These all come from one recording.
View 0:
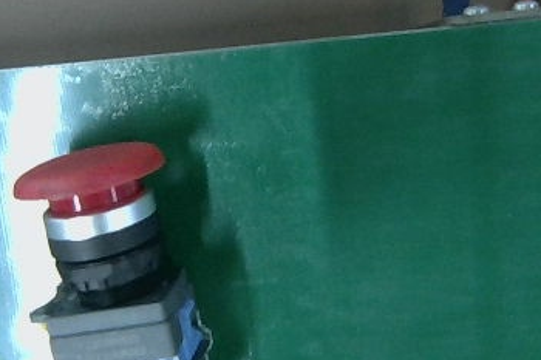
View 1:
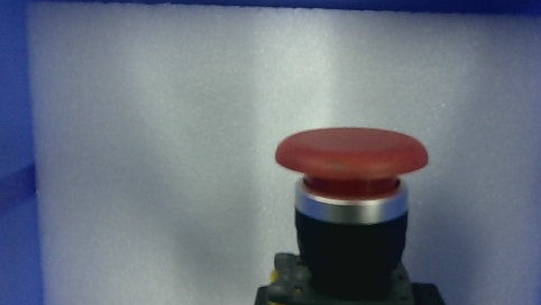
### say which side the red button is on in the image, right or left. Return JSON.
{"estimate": "right"}

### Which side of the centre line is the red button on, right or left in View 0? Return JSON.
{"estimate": "left"}

